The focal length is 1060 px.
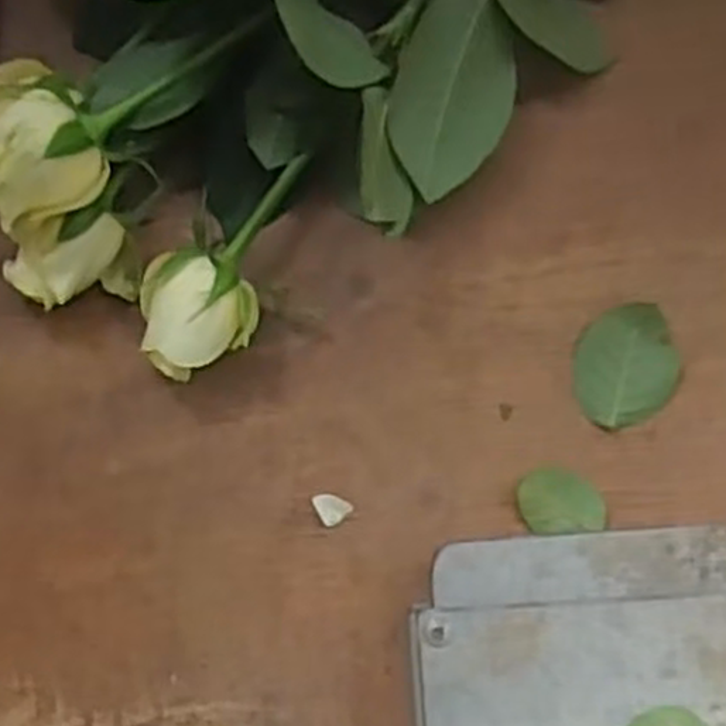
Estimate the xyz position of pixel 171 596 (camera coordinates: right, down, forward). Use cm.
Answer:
(-7.5, 9.2, 40.6)

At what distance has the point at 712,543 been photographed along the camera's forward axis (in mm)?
400

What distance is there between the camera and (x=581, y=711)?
38.2 cm

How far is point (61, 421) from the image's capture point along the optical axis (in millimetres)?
419

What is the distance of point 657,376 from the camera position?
1.383 ft

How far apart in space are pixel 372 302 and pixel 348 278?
0.01 m

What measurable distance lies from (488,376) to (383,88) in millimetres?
117

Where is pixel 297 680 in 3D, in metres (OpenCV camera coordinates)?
(-0.026, 0.124, 0.405)

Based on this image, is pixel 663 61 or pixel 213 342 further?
pixel 663 61

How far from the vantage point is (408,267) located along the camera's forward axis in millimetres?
426

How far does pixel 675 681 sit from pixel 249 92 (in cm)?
26.6

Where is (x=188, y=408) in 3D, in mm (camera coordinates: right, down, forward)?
(-69, 18, 415)

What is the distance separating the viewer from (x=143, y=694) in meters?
0.40

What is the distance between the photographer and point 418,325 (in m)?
0.42

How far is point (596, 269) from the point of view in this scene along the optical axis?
0.43m

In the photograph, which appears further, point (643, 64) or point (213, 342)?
point (643, 64)

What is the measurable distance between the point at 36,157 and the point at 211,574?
0.556 feet

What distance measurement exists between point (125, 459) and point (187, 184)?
0.369 feet

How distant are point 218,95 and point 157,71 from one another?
0.03m

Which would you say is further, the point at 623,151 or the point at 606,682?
the point at 623,151

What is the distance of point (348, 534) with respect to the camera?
0.41 meters
